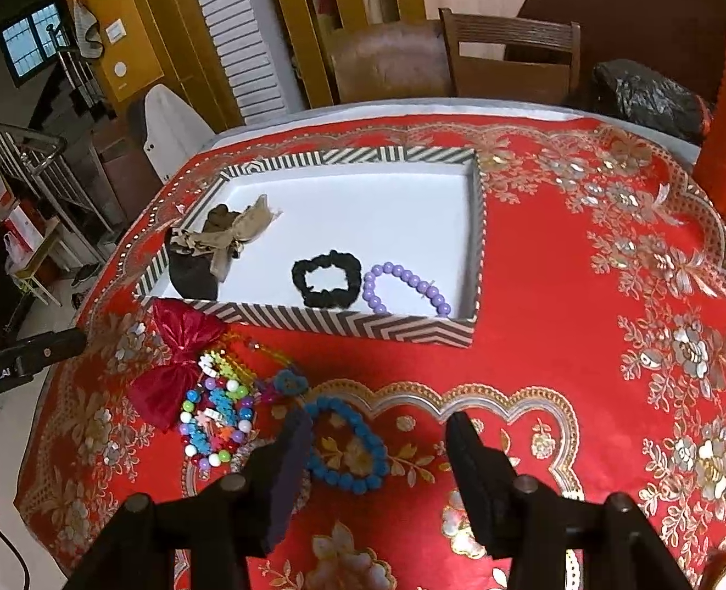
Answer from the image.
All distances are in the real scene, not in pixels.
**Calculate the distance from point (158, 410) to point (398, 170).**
0.338 meters

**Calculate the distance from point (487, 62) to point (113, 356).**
0.984 meters

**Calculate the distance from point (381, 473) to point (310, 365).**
0.096 meters

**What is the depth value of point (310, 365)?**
0.240 meters

